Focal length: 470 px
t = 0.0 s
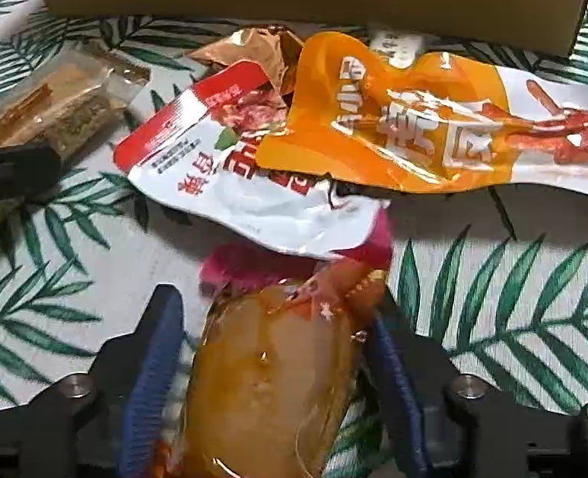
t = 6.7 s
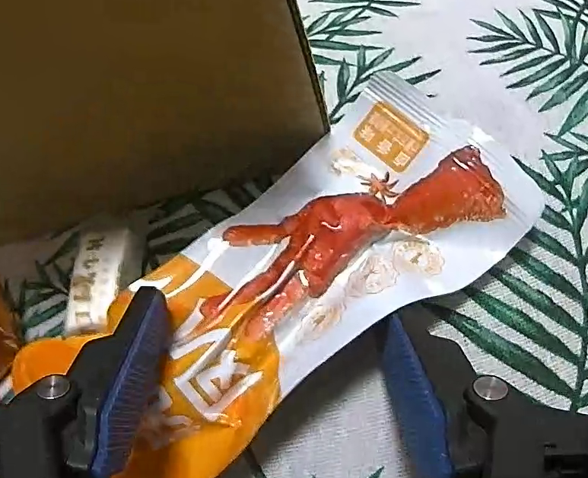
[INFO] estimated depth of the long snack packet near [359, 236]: 13 centimetres
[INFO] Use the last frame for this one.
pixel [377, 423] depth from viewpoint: 12 centimetres
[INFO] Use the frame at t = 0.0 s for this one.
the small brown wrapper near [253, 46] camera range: 17 centimetres
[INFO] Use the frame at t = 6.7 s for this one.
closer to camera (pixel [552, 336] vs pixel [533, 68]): pixel [552, 336]
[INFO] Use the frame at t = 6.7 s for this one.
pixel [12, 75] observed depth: 11 centimetres
